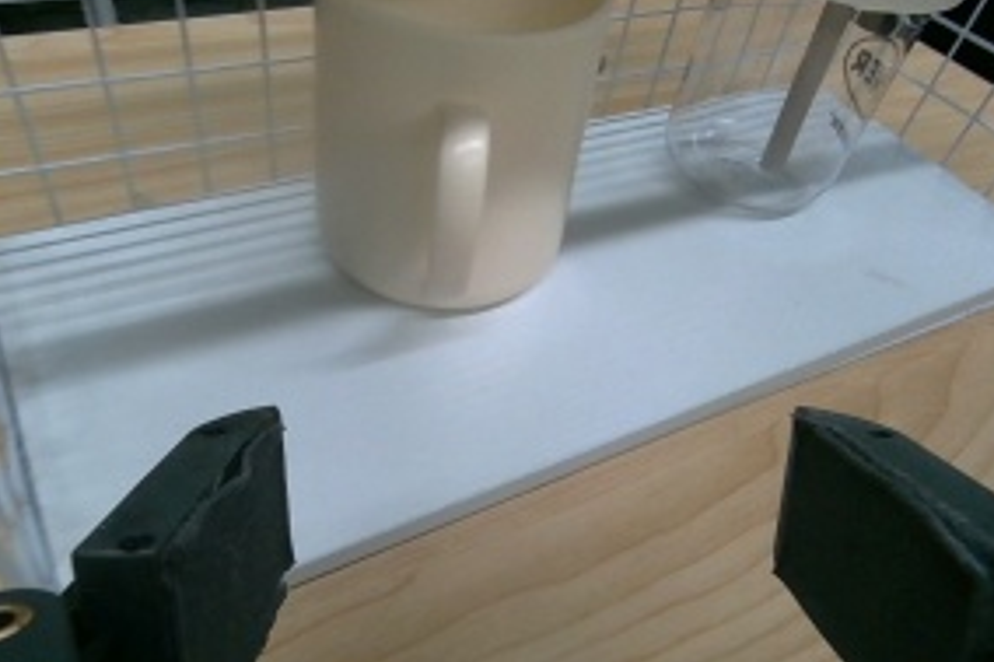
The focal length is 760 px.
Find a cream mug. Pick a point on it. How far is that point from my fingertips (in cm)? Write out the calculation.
Where the fingertips would meet: pixel (523, 464), depth ≈ 11.4 cm
Cream mug: pixel (456, 71), depth ≈ 18.6 cm
Forward = object depth − fingertip depth = 18.6 − 11.4 = 7.2 cm
Right of the fingertips ≈ -1.0 cm
Down from the fingertips ≈ -9.1 cm
Distance = √(forward² + right² + down²) = √(7.2² + (-1.0)² + (-9.1)²) = 11.6 cm
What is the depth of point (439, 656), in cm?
19.4
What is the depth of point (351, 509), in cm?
20.0
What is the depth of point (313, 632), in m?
0.194
